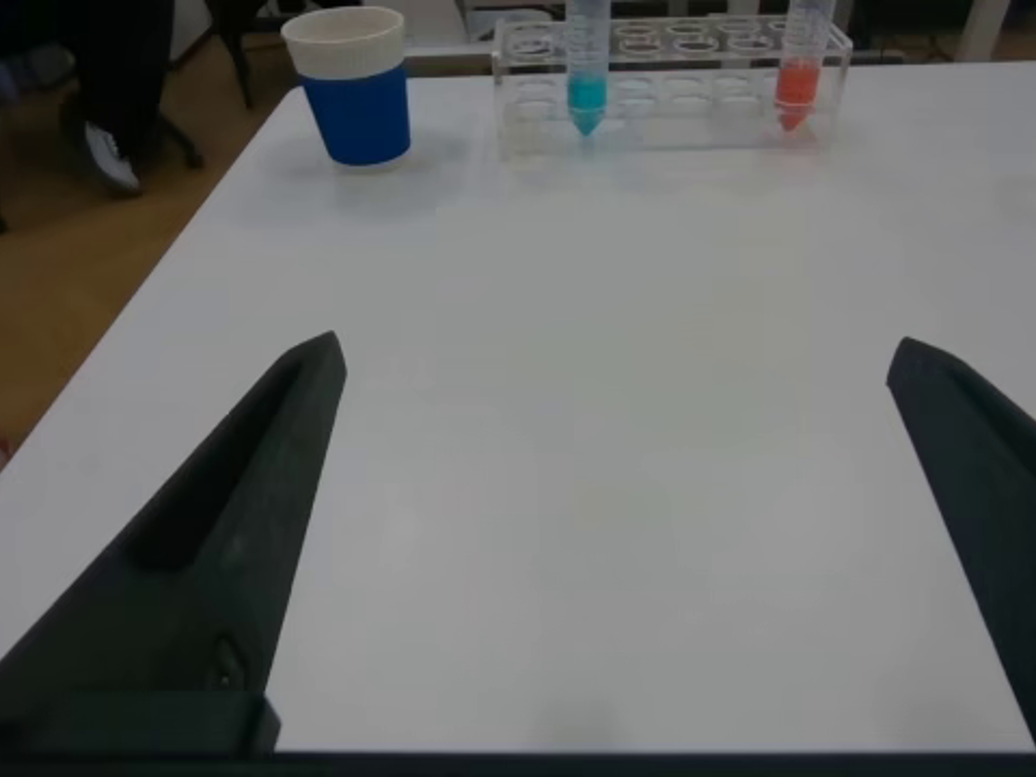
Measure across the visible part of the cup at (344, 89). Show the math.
Actual span ~ 6.1 cm
Edge pixels: (307, 93), (403, 83)
Span in the image = sqrt((403 - 307)**2 + (93 - 83)**2) = 97 px
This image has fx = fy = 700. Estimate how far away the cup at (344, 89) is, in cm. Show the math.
Depth = focal length * actual span / span in the image = 700 * 6.1 / 97 = 44.0 cm
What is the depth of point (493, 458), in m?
0.296
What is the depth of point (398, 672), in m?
0.230
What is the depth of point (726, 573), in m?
0.254
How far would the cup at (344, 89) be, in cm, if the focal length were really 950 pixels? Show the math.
Depth = focal length * actual span / span in the image = 950 * 6.1 / 97 = 59.7 cm
